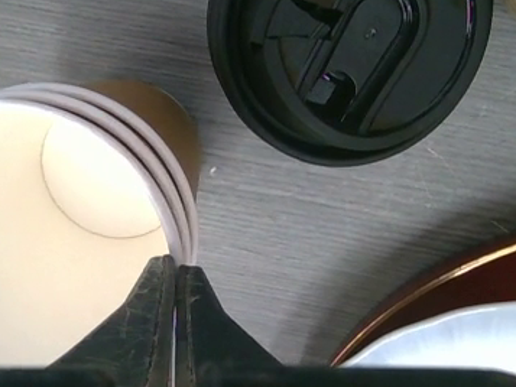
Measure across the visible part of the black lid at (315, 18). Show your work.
Physical size ≈ 8.5 cm
Endpoints: (208, 18), (490, 18)
Size in the image = 490 - 208 = 282 px
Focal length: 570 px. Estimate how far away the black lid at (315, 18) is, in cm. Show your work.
Distance = focal length · physical size / size in the image = 570 · 8.5 / 282 = 17.2 cm
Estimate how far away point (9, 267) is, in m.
0.19
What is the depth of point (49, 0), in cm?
24.2
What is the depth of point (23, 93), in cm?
14.8
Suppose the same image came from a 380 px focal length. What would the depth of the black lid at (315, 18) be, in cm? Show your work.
Distance = focal length · physical size / size in the image = 380 · 8.5 / 282 = 11.5 cm
